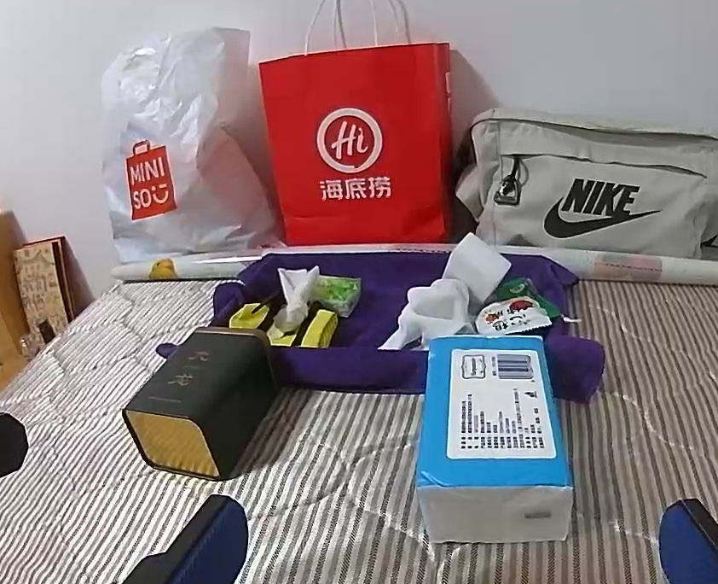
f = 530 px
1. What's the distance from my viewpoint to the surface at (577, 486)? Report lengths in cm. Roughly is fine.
~32 centimeters
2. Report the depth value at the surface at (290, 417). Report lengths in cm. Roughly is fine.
~44 centimeters
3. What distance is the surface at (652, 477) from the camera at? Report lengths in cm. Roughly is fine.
~31 centimeters
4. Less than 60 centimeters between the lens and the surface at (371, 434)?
yes
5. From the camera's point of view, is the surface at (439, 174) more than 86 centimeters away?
no
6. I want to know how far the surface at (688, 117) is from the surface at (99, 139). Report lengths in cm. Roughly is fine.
~98 centimeters
